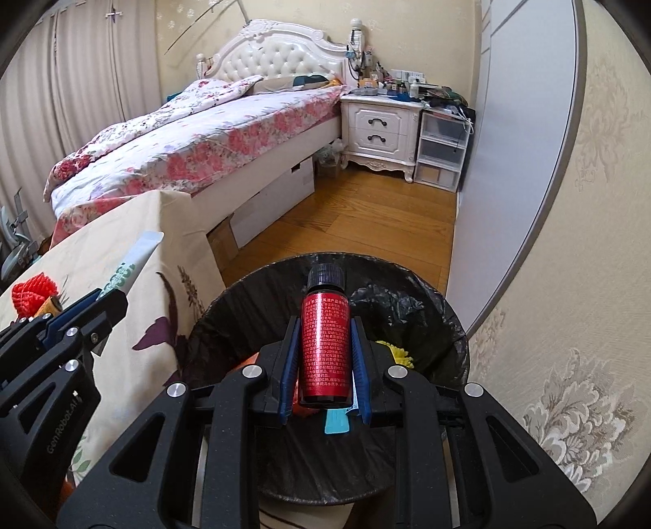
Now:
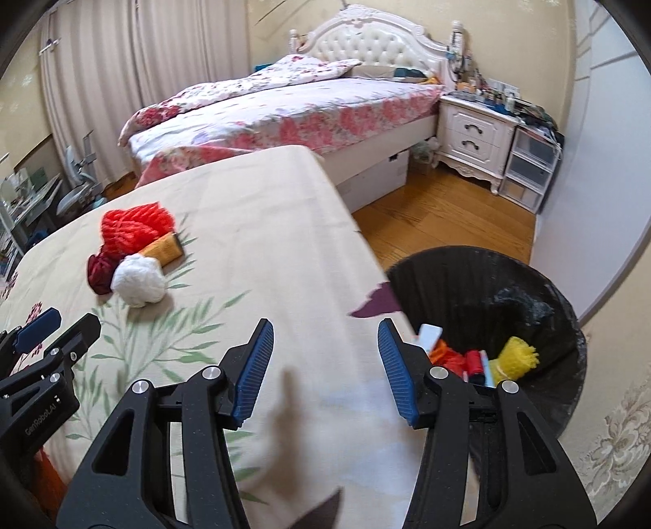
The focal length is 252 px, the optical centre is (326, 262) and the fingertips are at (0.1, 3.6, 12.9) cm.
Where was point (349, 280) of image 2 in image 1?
[138, 318]
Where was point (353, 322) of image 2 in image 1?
[134, 354]
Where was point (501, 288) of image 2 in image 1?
[354, 290]
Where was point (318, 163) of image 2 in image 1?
[161, 207]
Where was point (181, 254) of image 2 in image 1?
[59, 312]
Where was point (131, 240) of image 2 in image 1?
[28, 307]
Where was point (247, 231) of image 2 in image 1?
[95, 286]
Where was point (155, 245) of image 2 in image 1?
[41, 309]
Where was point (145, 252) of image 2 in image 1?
[37, 314]
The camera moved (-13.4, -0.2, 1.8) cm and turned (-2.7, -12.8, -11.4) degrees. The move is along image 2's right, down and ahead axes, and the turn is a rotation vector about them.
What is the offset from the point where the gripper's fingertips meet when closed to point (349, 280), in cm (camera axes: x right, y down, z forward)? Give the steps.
In image 1: (138, 318)
Lens distortion: too large to triangulate
Depth ≈ 17.1 cm
Right of the camera = (x − centre x) × depth ÷ focal length = (349 − 326) × 17.1 ÷ 252 = 1.6 cm
Down from the camera = (y − centre y) × depth ÷ focal length = (280 − 262) × 17.1 ÷ 252 = 1.2 cm
From the fingertips = (right, down, depth) − fingertips = (1.6, 1.2, 17.1) − (0.1, 3.6, 12.9) = (1.5, -2.4, 4.2) cm
Would the fingertips close on that exact spot? no
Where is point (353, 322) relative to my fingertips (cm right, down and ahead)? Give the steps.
In image 1: (134, 354)
Lens distortion: too large to triangulate
Depth ≈ 14.8 cm
Right of the camera = (x − centre x) × depth ÷ focal length = (353 − 326) × 14.8 ÷ 252 = 1.6 cm
Down from the camera = (y − centre y) × depth ÷ focal length = (322 − 262) × 14.8 ÷ 252 = 3.5 cm
From the fingertips = (right, down, depth) − fingertips = (1.6, 3.5, 14.8) − (0.1, 3.6, 12.9) = (1.5, -0.1, 1.9) cm
Would the fingertips close on that exact spot? no
